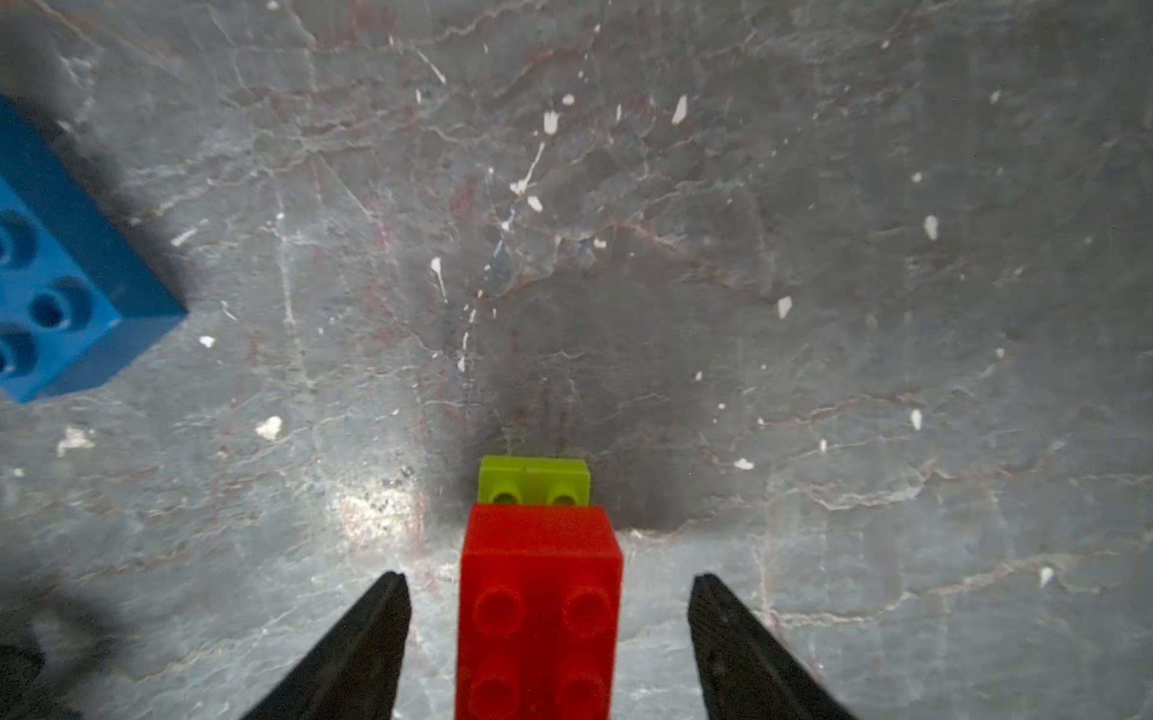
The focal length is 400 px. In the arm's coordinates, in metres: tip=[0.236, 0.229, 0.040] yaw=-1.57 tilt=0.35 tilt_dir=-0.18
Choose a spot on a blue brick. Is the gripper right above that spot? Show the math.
Blue brick: at (86, 303)
Spot straight below the gripper: (559, 591)
Gap right in the image ≈ -0.104 m
Gap up in the image ≈ 0.062 m
Image right, in the arm's axes = (cos(yaw), sin(yaw)) = (cos(-1.57), sin(-1.57)) = (0.001, -1.000)
Image up, in the arm's axes = (-sin(yaw), cos(yaw)) = (1.000, 0.001)
Move = gap right × image right + gap up × image up = -0.104 × (0.001, -1.000) + 0.062 × (1.000, 0.001) = (0.062, 0.104) m
Target = tip + move = (0.236, 0.229) + (0.062, 0.104) = (0.298, 0.333) m
Distance to move = √(0.062² + 0.104²) = 0.121 m
Lined up (within 0.02 m)? 0.121 ≥ 0.02, so no
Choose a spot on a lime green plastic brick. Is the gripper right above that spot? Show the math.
Lime green plastic brick: at (518, 481)
Spot straight below the gripper: (559, 591)
Gap right in the image ≈ -0.010 m
Gap up in the image ≈ 0.019 m
Image right, in the arm's axes = (cos(yaw), sin(yaw)) = (cos(-1.57), sin(-1.57)) = (0.001, -1.000)
Image up, in the arm's axes = (-sin(yaw), cos(yaw)) = (1.000, 0.001)
Move = gap right × image right + gap up × image up = -0.010 × (0.001, -1.000) + 0.019 × (1.000, 0.001) = (0.019, 0.010) m
Target = tip + move = (0.236, 0.229) + (0.019, 0.010) = (0.255, 0.239) m
Distance to move = √(0.019² + 0.010²) = 0.021 m
Lined up (within 0.02 m)? 0.021 ≥ 0.02, so no
